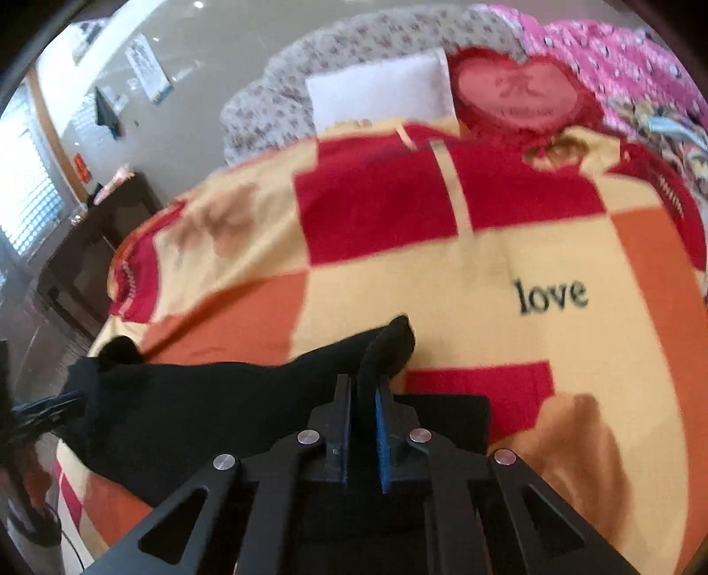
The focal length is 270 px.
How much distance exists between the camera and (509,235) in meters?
0.17

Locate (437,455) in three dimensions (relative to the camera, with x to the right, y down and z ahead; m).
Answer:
(0.024, 0.041, 0.070)

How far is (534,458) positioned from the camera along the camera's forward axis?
100 mm

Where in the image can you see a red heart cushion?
(517,94)

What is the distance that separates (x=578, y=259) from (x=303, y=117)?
82.9 centimetres

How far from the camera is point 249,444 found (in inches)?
5.37

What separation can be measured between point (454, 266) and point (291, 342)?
12.9 cm

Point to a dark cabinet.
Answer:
(88, 247)

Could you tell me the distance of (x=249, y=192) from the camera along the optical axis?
0.25 metres

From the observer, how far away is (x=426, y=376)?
15.0 cm

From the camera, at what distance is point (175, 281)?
29.7cm

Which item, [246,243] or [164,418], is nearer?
[164,418]

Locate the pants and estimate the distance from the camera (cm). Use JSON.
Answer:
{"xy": [177, 398], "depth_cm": 16.6}

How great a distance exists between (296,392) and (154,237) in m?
0.37

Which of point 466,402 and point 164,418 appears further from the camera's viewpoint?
point 164,418

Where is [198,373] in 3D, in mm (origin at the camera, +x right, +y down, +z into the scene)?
(-118, 44, 177)

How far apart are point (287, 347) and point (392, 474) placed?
0.465 feet

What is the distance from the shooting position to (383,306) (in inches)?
7.36

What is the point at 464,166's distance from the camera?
0.18 metres

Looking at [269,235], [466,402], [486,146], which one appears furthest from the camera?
[269,235]
